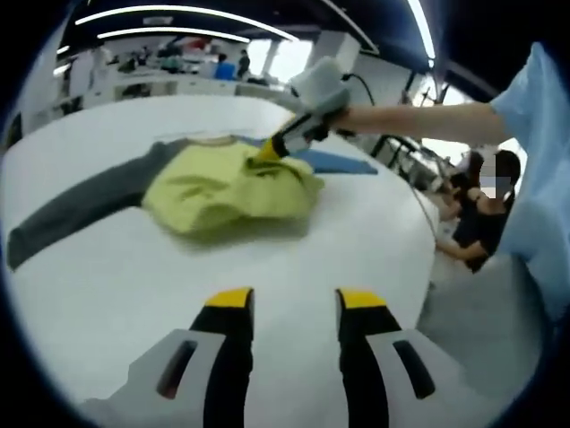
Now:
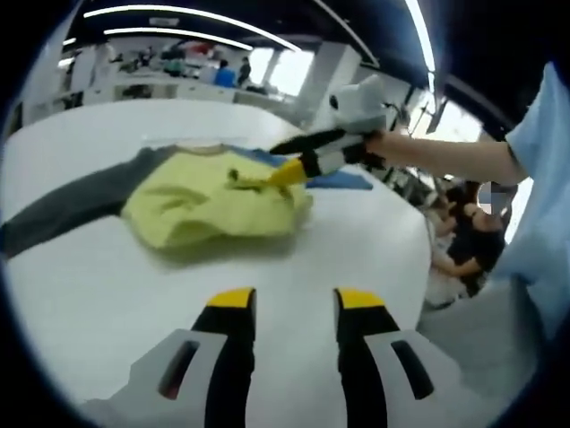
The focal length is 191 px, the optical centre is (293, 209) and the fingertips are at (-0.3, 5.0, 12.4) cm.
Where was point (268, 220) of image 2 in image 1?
[286, 203]
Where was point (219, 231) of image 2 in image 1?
[241, 213]
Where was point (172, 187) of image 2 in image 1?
[189, 176]
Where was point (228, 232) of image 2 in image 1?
[250, 214]
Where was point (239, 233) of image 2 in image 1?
[261, 215]
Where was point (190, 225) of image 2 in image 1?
[215, 209]
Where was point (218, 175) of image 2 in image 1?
[232, 163]
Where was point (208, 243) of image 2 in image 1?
[231, 226]
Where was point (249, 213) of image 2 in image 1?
[268, 196]
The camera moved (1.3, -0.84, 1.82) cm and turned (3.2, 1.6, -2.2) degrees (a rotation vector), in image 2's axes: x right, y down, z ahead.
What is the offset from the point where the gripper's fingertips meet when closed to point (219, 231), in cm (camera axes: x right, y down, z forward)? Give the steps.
Match in image 1: (241, 213)
Lens distortion: too large to triangulate
Estimated depth: about 18.4 cm
Right of the camera: about -7.6 cm
Down from the camera: about 2.2 cm
From the fingertips = (right, down, depth) - fingertips = (-7.6, 2.2, 18.4) - (-0.3, 5.0, 12.4) = (-7.3, -2.8, 6.0) cm
Would closing now pinch that exact spot? no
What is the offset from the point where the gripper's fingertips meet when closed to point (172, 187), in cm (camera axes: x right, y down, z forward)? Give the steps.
Match in image 1: (189, 176)
Lens distortion: too large to triangulate
Estimated depth: about 22.2 cm
Right of the camera: about -16.5 cm
Down from the camera: about -3.0 cm
From the fingertips = (right, down, depth) - fingertips = (-16.5, -3.0, 22.2) - (-0.3, 5.0, 12.4) = (-16.2, -8.0, 9.8) cm
Would closing now pinch that exact spot? no
